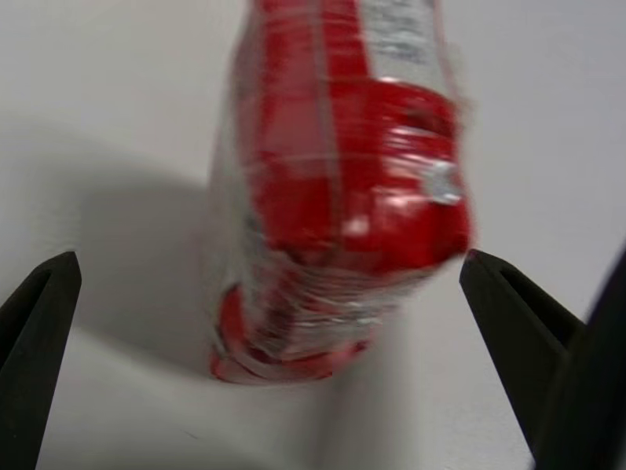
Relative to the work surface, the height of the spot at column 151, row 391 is 0mm.
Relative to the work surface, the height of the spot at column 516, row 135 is 0mm.
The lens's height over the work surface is 136mm.
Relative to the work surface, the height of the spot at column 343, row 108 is 85mm.
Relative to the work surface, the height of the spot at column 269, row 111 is 82mm.
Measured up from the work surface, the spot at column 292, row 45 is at 84mm.
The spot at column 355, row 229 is 83mm above the work surface.
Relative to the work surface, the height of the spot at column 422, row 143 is 85mm.
